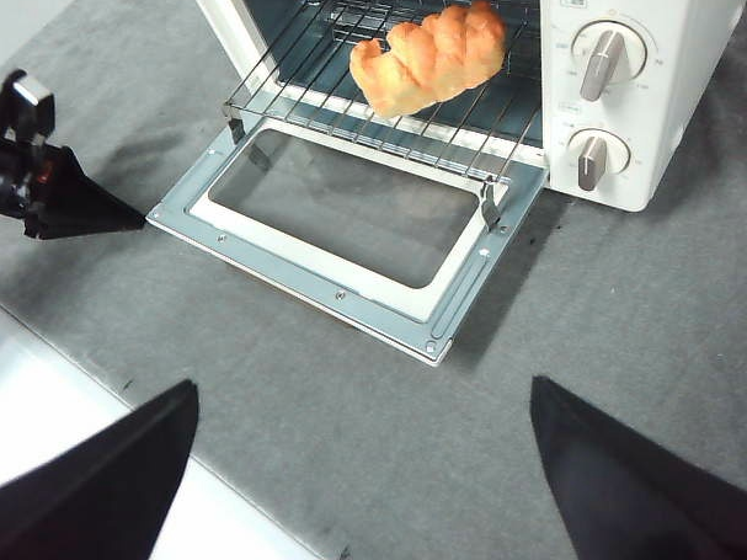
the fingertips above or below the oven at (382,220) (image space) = below
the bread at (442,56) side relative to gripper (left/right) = right
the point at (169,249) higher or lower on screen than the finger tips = higher
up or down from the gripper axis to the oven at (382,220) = down
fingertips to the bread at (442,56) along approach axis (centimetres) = 29
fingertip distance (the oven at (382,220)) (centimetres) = 35
